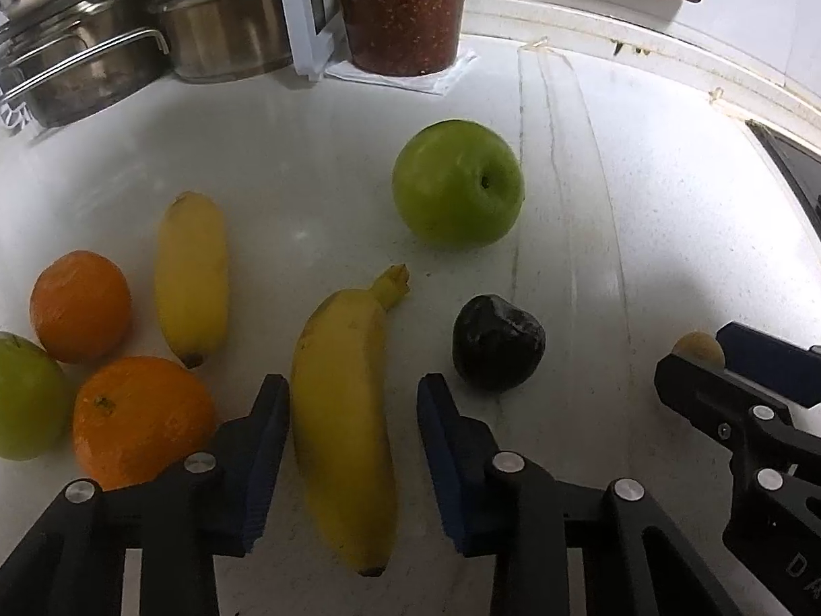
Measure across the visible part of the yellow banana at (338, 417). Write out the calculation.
Actual size ≈ 2.5 cm
Edge pixels: (292, 415), (384, 420)
Size in pixels = √((384 − 292)² + (420 − 415)²) = 92 px
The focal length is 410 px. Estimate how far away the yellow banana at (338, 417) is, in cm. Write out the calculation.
Depth = focal length × actual size ÷ size in pixels = 410 × 2.5 ÷ 92 = 11.1 cm
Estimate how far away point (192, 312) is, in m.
0.132
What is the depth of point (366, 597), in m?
0.089
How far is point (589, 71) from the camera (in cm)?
29.1
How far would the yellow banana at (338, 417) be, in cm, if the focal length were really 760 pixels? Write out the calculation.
Depth = focal length × actual size ÷ size in pixels = 760 × 2.5 ÷ 92 = 20.7 cm
